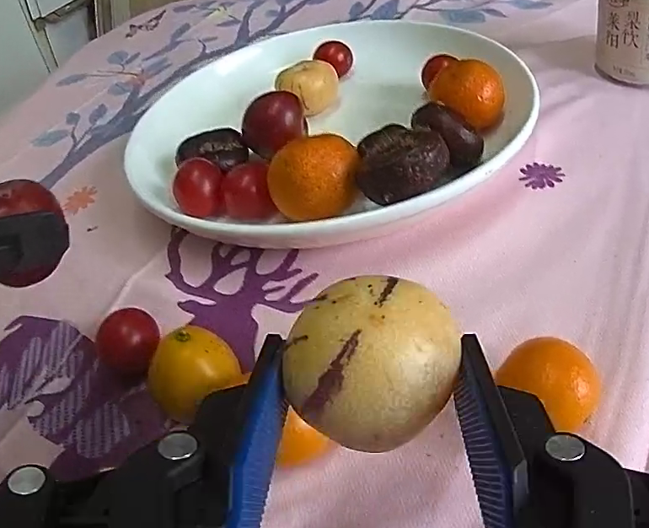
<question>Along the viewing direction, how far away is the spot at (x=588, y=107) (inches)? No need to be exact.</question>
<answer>12 inches.</answer>
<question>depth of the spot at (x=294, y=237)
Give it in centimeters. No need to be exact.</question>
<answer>22 centimeters.</answer>
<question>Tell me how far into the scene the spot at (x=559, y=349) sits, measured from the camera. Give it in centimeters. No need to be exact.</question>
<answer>16 centimeters.</answer>
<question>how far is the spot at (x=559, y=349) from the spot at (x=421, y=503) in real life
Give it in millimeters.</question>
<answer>70 millimeters.</answer>
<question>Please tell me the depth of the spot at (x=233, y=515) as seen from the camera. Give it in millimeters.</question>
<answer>69 millimeters.</answer>
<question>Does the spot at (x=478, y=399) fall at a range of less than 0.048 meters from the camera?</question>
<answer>No.</answer>
